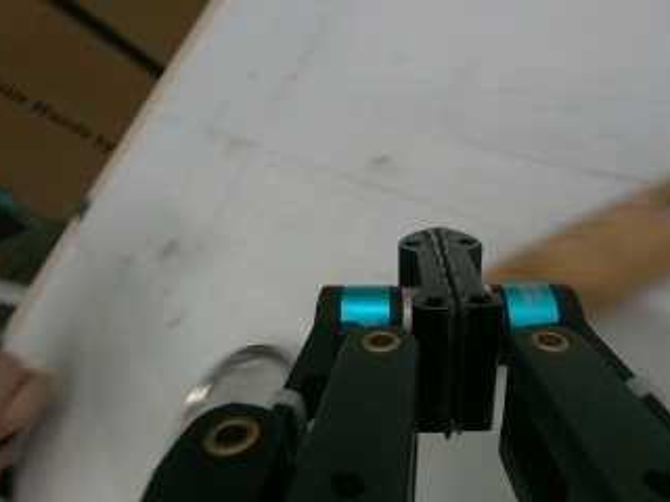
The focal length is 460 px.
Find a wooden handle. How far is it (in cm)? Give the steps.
Position in the image: (639, 239)
Edges: (630, 200), (667, 273)
Span in pixels = sqrt((667 - 630)^2 + (273 - 200)^2) = 82 px
Real span: about 2.2 cm
Distance = focal length * real span / span in pixels = 460 * 2.2 / 82 = 12.3 cm
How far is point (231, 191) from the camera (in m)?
0.259
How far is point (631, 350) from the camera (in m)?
0.110
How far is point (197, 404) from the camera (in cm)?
19.8
